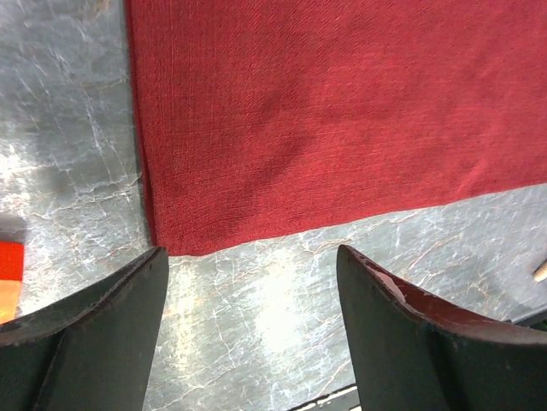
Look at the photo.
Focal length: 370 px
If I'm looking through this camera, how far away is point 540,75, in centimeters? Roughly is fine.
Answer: Approx. 27 centimeters.
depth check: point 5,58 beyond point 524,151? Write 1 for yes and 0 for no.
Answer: 0
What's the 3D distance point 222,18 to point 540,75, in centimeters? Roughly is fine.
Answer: Approx. 24 centimeters.
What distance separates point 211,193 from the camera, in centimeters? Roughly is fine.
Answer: Approx. 18 centimeters.
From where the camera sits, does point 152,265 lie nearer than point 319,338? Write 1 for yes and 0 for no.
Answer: 1
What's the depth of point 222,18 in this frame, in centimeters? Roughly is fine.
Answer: Approx. 15 centimeters.
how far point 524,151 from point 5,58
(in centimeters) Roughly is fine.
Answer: Approx. 35 centimeters.
